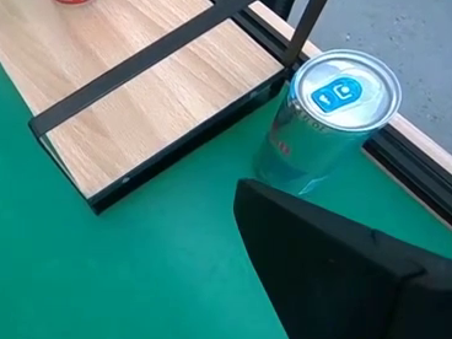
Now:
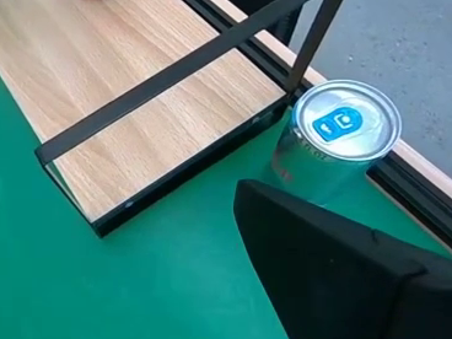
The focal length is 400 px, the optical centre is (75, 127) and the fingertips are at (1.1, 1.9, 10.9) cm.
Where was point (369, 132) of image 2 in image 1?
[368, 102]
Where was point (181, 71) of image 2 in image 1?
[175, 42]
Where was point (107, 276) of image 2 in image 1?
[104, 253]
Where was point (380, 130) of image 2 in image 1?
[379, 100]
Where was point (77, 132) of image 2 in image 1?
[71, 104]
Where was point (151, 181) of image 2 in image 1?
[148, 156]
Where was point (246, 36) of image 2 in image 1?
[241, 5]
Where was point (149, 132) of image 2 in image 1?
[144, 106]
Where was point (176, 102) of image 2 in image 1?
[172, 76]
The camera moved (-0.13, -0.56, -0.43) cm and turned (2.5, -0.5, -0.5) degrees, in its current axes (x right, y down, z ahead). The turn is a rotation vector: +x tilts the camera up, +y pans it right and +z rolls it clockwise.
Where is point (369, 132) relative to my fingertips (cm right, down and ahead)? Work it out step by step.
In image 1: (368, 102)
Lens distortion: small
Without the rotation = (368, 102) rotated by (-2.5, 0.5, 0.5) degrees = (373, 122)
Parallax in y = 122 - 132 = -10 px
Pixels from centre = 122 - 127 = -5 px
Depth = (focal length · move down - pixels from centre · move ahead) / parallax = (400 · (-0.56) - (-5) · (-0.43)) / (-10) = (-224 - 2.15) / (-10) = -226.15 / (-10) = 22.6 cm
Right of the camera ≈ 16.8 cm
Down from the camera ≈ 0.3 cm
Offset = (right, down, depth) - fingertips = (16.8, 0.3, 22.6) - (1.1, 1.9, 10.9) = (15.7, -1.6, 11.7) cm
Between the fingers? no
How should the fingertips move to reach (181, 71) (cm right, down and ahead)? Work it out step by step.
In image 1: (175, 42)
Lens distortion: small, but there's too little parallax to triangulate reliably
Estimated depth ≈ 21.0 cm
Right of the camera = (x - centre x) · depth / focal length = (181 - 75) · 21.0 / 400 = 5.6 cm
Down from the camera = (y - centre y) · depth / focal length = (71 - 127) · 21.0 / 400 = -2.9 cm
Offset = (right, down, depth) - fingertips = (5.6, -2.9, 21.0) - (1.1, 1.9, 10.9) = (4.5, -4.8, 10.1) cm
Between the fingers? no
